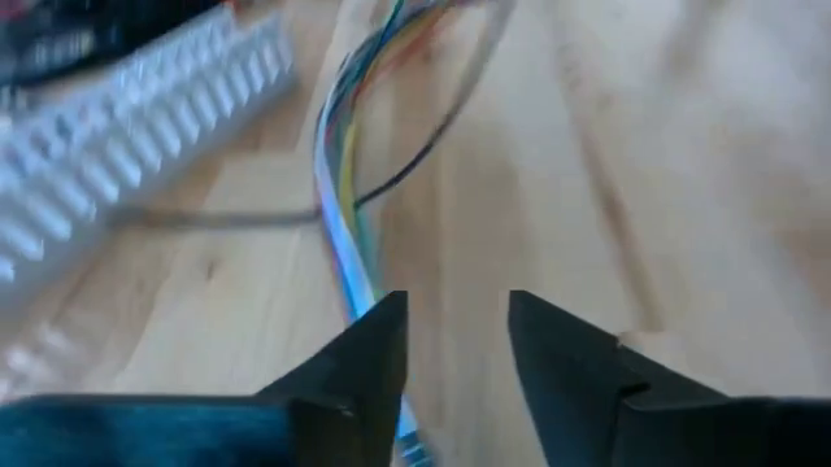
Input: Can you tell how far the white slotted duct is from the camera? (Unit: m) Roughly is fine.
Output: around 0.23 meters
Input: how far left-right is the white slotted duct relative to the hand
(Unit: m) Roughly is fine.
Output: left by 0.19 meters
Input: Based on the hand-eye camera, up or down to aim at the white slotted duct?
Output: up
